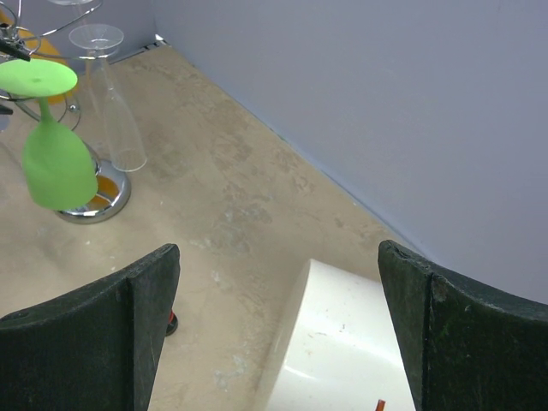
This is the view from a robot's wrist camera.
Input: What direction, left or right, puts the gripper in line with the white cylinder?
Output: Right.
